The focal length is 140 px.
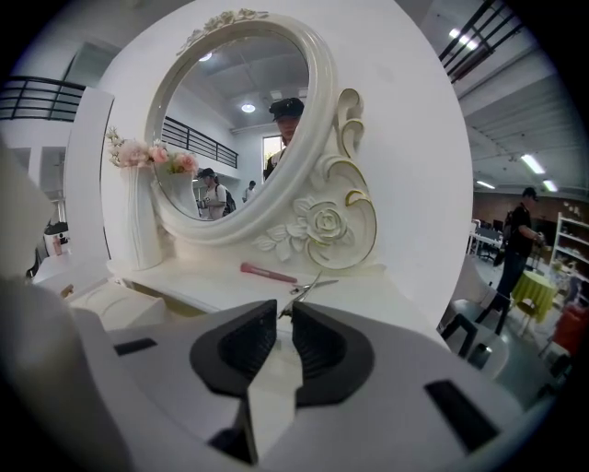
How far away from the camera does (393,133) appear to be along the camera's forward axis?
0.175m

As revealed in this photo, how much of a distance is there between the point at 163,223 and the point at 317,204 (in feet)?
1.181

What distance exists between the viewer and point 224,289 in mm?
205

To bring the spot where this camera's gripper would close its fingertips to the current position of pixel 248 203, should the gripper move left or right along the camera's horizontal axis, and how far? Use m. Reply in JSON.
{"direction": "left", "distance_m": 0.061}

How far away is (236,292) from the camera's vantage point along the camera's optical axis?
20.0cm

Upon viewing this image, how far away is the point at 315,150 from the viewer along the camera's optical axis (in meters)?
0.190

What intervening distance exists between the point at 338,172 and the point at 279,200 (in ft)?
0.335

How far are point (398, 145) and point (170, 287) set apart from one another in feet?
1.551

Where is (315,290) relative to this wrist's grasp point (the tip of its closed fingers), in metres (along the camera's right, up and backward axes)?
(0.049, -0.031, -0.098)

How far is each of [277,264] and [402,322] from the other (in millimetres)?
213

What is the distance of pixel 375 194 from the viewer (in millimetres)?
201

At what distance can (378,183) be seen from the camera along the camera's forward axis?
19.7 cm

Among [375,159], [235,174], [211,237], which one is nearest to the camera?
[375,159]

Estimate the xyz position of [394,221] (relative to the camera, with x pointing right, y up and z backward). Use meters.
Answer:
(0.188, 0.026, -0.209)

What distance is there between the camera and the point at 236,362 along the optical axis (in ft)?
0.189

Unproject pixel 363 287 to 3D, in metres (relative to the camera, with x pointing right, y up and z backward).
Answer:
(0.127, -0.084, -0.207)

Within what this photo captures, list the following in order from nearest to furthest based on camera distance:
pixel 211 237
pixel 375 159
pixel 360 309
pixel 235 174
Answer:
pixel 360 309
pixel 375 159
pixel 211 237
pixel 235 174

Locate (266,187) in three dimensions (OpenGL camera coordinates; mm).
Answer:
(-34, 79, -215)

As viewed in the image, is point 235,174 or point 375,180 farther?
point 235,174

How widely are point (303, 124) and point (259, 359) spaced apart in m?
0.285

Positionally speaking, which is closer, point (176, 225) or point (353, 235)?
point (353, 235)

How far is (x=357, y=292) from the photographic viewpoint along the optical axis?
0.196 meters

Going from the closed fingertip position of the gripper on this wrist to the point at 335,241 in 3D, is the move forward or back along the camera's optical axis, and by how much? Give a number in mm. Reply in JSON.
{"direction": "forward", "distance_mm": 107}

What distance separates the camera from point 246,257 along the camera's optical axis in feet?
0.873

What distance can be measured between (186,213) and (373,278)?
0.438m

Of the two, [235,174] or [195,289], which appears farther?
[235,174]

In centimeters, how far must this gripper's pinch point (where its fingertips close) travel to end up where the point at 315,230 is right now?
13.3
